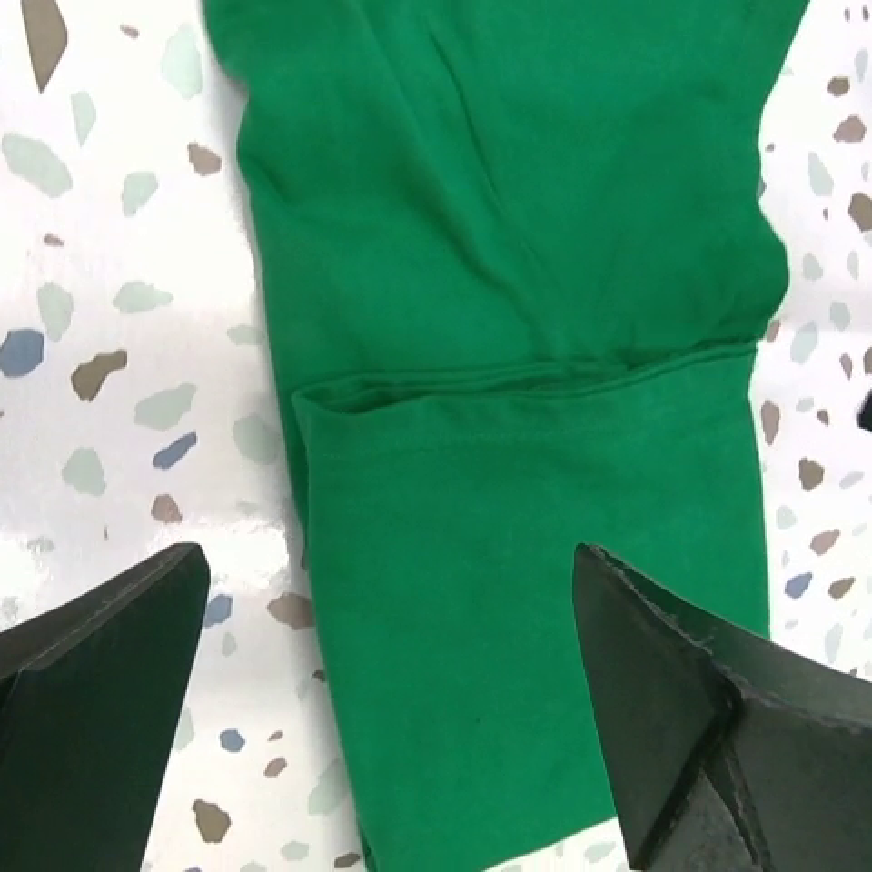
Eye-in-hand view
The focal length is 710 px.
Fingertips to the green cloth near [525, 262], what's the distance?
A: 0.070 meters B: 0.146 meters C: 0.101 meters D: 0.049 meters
B: 0.146 meters
